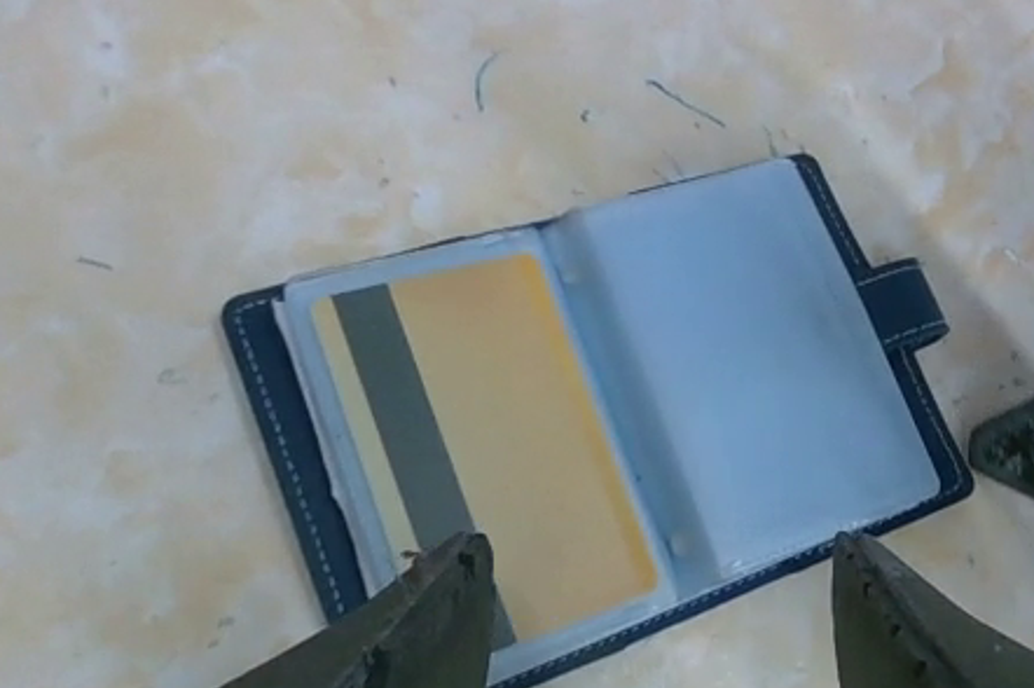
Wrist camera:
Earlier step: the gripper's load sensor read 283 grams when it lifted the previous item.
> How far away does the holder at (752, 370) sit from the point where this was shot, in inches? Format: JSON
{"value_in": 9.6}
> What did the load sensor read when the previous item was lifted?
283 grams
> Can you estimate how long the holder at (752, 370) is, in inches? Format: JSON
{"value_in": 6.5}
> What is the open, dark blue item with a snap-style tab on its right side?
A card holder
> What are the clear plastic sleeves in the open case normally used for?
Holding and protecting cards
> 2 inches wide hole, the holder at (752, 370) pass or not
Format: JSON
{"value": false}
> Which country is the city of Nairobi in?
Kenya
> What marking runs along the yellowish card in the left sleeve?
A wide dark grey stripe runs along it near one edge.
